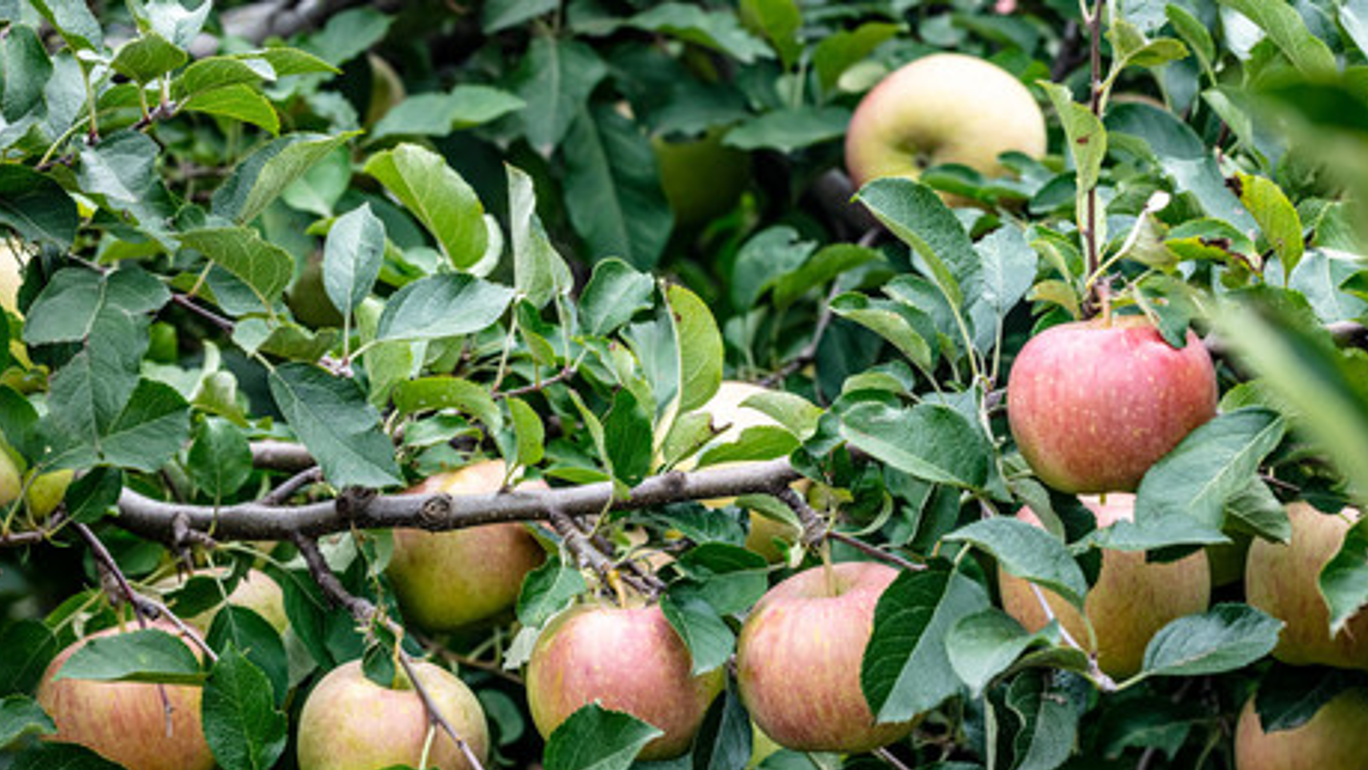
Q1. How wide should I open the fingers to get around the red apple seen at column 1104, row 402? Give it in centimeters. Roughly is fine. Don't use digits.
A1. seven centimetres

Q2. How wide must the gripper open to fit around the green apple seen at column 1116, row 596? Give it in centimeters. Roughly is fine. Don't use digits.
A2. eight centimetres

Q3. Report the point-to-point distance between the green apple seen at column 1116, row 596 and the red apple seen at column 1104, row 402. Give it in centimeters. Roughly is fine. Don't use digits.
A3. twelve centimetres

